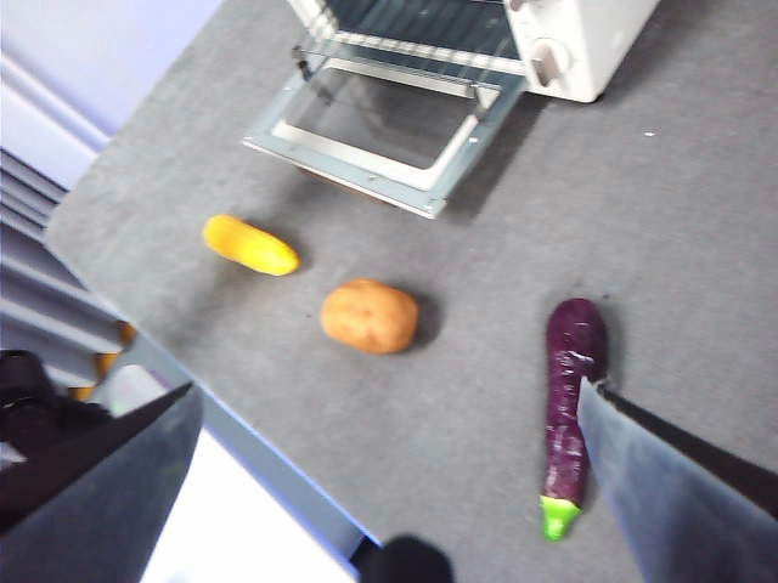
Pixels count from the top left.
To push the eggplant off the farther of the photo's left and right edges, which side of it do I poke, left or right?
Right
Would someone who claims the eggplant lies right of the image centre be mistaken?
No
